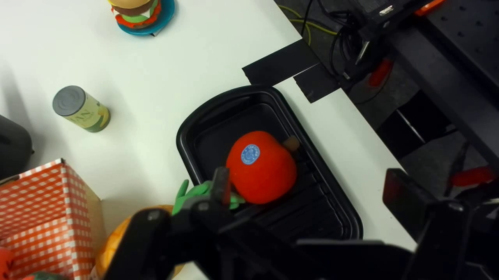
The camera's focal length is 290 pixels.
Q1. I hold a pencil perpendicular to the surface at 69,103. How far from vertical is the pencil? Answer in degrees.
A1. 1°

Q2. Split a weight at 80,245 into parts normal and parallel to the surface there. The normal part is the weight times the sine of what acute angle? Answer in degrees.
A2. 11°

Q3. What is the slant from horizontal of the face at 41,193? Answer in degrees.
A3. 74°

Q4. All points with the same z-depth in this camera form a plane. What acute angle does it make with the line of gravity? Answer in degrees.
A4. 71°

